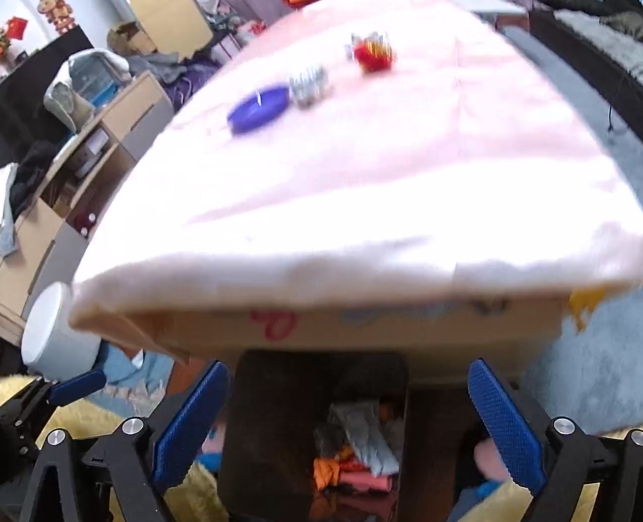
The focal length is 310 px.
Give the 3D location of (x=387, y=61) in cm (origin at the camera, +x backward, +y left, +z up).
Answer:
(-27.1, -6.4, 21.0)

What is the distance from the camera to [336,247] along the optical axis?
16.5cm

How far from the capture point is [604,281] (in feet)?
0.343

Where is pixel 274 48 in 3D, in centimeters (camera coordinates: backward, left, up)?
(-51.4, 10.2, 42.9)

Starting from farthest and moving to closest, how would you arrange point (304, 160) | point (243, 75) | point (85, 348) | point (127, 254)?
point (85, 348) > point (243, 75) > point (127, 254) > point (304, 160)

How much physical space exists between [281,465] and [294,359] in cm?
15.7

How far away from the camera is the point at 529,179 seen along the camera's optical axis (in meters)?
0.138

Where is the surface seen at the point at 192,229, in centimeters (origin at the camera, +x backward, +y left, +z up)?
(-22.8, 10.1, 2.6)

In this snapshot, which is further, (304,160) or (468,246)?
(304,160)

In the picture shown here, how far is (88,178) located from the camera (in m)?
1.180

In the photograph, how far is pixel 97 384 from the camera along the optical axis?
0.198 metres

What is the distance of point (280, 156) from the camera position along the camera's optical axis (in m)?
0.239

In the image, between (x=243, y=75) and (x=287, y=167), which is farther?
(x=243, y=75)

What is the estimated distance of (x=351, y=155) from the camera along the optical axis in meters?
0.205

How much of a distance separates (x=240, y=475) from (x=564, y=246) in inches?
14.79

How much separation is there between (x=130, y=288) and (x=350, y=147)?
0.215 meters

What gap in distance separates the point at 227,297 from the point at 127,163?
1663 mm

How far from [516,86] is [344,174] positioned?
0.575 ft

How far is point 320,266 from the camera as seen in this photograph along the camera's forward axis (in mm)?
167

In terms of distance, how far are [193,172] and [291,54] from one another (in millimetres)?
289

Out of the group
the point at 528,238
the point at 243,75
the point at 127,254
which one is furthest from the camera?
the point at 243,75

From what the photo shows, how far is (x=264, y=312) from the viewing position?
35.6 cm

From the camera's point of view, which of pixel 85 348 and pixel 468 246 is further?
pixel 85 348
